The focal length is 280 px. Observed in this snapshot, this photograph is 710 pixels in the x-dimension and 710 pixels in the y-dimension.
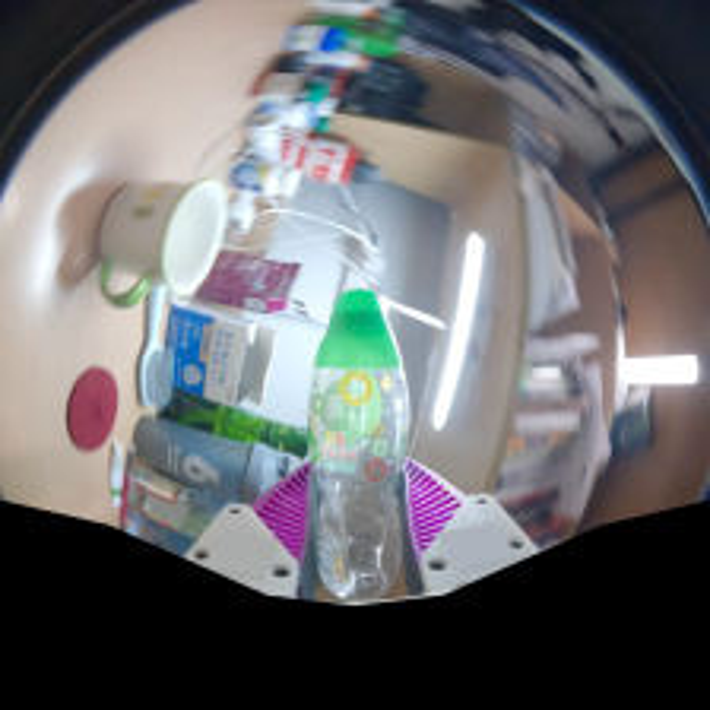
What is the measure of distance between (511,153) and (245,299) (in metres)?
0.544

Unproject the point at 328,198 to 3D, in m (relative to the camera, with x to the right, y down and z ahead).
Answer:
(-0.071, -0.403, 0.638)

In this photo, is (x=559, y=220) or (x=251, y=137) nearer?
(x=559, y=220)

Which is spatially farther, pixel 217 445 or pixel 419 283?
pixel 419 283

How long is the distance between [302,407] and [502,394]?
0.435 metres

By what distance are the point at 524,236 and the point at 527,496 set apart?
407 mm

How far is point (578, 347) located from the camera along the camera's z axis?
1.300 ft

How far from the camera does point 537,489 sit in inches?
13.89

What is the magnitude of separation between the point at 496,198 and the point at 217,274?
0.497m

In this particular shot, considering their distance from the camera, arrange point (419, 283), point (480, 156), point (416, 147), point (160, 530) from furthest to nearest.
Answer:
point (419, 283), point (416, 147), point (480, 156), point (160, 530)

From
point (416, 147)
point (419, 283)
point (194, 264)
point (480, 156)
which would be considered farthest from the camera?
point (419, 283)

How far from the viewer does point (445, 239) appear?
70.4 centimetres

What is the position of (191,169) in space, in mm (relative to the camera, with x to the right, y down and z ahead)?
(-199, -224, 234)

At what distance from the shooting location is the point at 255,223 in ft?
1.548

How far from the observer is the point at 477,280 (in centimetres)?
41.6

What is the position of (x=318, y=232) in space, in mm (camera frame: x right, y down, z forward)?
(-91, -298, 636)

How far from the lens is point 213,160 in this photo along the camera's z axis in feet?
0.895

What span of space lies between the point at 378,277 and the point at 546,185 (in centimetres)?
41.7

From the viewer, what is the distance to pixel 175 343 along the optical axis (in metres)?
0.334

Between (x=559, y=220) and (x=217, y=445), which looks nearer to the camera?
(x=559, y=220)

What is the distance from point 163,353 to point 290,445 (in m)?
0.236

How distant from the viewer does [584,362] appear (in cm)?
39.5

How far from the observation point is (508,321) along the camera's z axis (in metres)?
0.322
